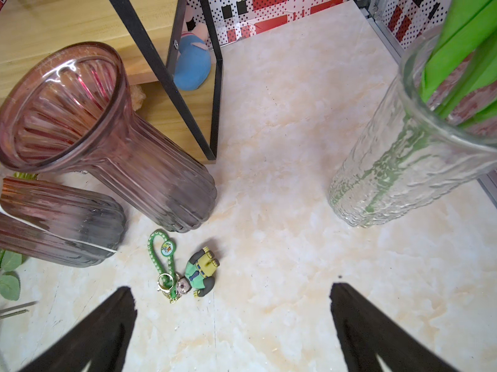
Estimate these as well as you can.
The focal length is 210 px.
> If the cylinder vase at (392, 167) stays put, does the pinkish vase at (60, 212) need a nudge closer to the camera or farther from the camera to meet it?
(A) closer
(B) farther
A
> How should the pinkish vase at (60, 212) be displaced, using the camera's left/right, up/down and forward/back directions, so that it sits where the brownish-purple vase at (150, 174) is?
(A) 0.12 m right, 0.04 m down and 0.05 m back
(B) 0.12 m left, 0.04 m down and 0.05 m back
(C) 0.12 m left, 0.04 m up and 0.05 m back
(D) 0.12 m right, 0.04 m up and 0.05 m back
D
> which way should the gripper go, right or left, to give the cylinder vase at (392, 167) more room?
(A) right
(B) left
B
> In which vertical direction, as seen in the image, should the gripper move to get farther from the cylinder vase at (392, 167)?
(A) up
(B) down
B
